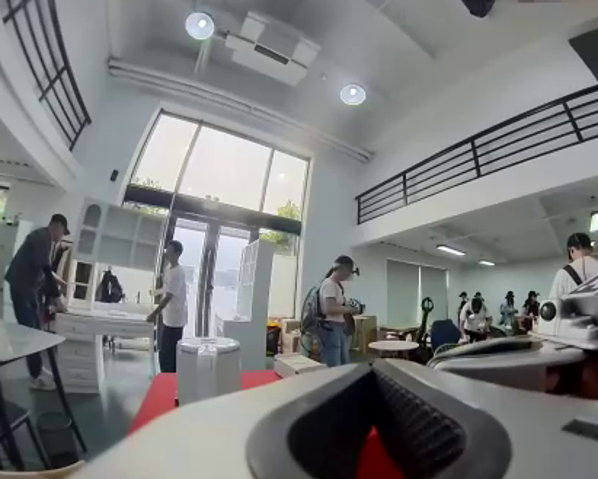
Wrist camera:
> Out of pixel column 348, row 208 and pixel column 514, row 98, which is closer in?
Pixel column 514, row 98.
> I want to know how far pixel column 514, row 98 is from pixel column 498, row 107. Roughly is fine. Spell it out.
Twenty-eight centimetres.
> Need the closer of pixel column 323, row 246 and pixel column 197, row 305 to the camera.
Pixel column 197, row 305.
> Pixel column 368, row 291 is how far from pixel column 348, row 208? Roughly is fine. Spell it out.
One hundred eighty-seven centimetres.
